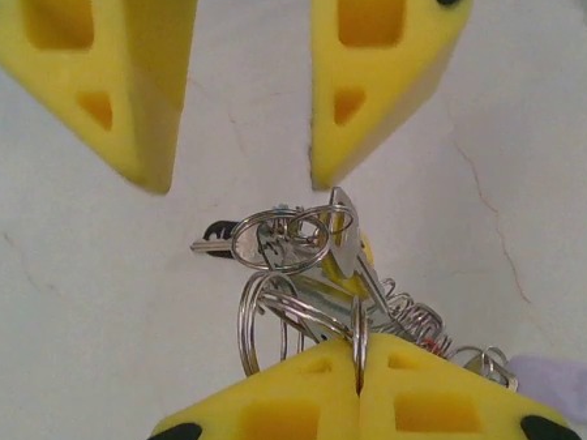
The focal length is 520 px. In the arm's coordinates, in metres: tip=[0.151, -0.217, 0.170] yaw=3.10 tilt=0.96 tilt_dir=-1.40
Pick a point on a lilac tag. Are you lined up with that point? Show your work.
Lilac tag: pixel (578, 391)
Spot straight below the gripper: (466, 408)
Error right in the image ≈ 0.048 m
Error up in the image ≈ 0.006 m
Image right, in the arm's axes = (cos(yaw), sin(yaw)) = (cos(3.10), sin(3.10)) = (-0.999, 0.042)
Image up, in the arm's axes = (-sin(yaw), cos(yaw)) = (-0.042, -0.999)
Move = error right × image right + error up × image up = 0.048 × (-0.999, 0.042) + 0.006 × (-0.042, -0.999) = (-0.048, -0.004) m
Target = tip + move = (0.151, -0.217) + (-0.048, -0.004) = (0.103, -0.221) m
Distance to move = √((-0.048)² + (-0.004)²) = 0.048 m
Lined up (within 0.02 m)? 0.048 ≥ 0.02, so no
